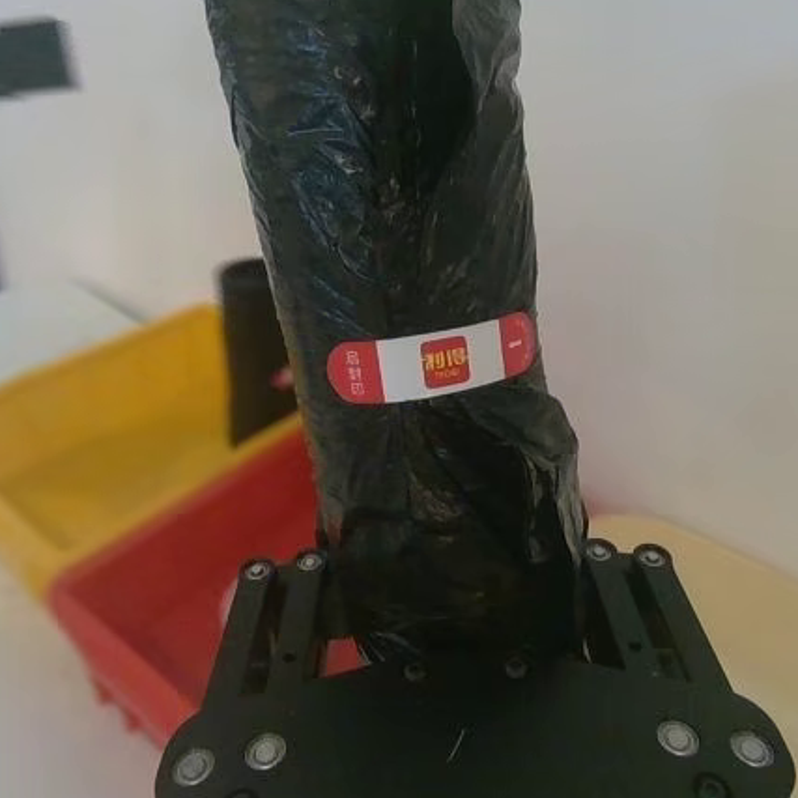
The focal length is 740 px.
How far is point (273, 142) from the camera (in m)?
0.108
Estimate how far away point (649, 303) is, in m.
0.395
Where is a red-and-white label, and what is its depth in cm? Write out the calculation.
Position in the image: (434, 359)
Edges: (330, 380), (538, 343)
Size in the image = √((538 − 330)² + (380 − 343)²) = 211 px
Real size ≈ 3.5 cm
Distance = focal length × real size ÷ size in the image = 740 × 3.5 ÷ 211 = 12.3 cm
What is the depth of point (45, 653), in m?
0.392
